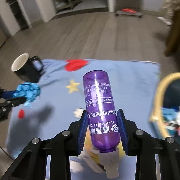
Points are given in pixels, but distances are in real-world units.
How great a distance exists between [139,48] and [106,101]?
2.488 feet

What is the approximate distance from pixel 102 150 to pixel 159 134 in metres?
0.188

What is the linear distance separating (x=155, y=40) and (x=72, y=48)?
2.416 ft

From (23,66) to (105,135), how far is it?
338 millimetres

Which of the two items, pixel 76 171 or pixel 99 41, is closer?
pixel 76 171

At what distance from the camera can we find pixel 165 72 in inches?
21.61

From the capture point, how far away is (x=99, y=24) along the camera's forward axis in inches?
38.94

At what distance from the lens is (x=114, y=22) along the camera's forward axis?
962 mm

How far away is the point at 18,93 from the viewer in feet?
0.675

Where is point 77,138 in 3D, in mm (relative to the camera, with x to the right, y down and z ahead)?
(-11, 38, 77)

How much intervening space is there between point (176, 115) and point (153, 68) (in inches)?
8.63

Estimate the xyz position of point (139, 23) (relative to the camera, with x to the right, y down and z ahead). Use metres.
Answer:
(0.523, -0.737, 0.887)

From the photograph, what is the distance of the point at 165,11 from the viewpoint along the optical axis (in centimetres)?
43.7

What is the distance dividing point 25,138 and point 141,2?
5.356ft

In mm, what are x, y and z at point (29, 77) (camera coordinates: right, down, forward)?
(-229, -43, 343)

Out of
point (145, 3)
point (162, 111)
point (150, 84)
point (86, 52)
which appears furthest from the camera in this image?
point (145, 3)

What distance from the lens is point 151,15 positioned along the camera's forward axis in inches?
38.54

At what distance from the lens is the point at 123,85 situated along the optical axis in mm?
303

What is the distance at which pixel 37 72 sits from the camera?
14.85 inches

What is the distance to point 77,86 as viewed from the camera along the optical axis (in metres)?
0.334

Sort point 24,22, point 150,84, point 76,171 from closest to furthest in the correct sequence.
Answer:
1. point 76,171
2. point 150,84
3. point 24,22

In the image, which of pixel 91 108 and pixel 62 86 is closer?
pixel 91 108

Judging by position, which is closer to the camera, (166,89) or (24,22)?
(166,89)
